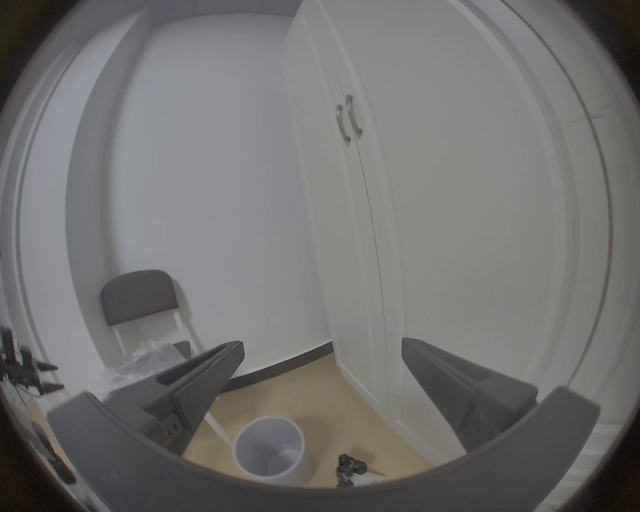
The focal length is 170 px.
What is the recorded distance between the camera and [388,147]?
273mm

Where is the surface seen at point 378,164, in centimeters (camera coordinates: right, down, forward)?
(11.8, -18.4, 30.6)

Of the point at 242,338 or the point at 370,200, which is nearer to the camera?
the point at 370,200

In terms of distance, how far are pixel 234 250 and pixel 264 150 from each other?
550 mm

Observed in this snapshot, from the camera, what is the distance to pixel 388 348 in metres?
0.41

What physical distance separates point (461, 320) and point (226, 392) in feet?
3.92

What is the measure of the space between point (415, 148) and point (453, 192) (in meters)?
0.10

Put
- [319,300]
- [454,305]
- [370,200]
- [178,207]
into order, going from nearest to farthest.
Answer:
[454,305] < [370,200] < [178,207] < [319,300]

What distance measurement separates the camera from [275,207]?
863 mm

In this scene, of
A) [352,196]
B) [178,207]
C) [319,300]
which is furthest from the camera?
[319,300]

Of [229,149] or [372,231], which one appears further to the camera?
[229,149]

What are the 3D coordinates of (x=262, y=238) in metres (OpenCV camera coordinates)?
(-0.291, -0.099, 0.850)

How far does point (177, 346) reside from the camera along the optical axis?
0.59m

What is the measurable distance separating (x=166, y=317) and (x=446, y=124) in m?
1.18

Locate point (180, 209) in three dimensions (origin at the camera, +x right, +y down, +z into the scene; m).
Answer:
(-0.672, -0.234, 0.673)

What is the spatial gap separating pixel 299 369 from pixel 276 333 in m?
0.30

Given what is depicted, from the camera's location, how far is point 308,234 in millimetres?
945

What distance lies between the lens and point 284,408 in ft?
2.22

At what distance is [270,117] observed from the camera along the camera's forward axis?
2.609 feet

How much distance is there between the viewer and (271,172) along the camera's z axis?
2.748 ft

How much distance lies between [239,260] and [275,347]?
531mm

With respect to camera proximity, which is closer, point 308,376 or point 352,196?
point 352,196

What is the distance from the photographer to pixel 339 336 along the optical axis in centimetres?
71.9
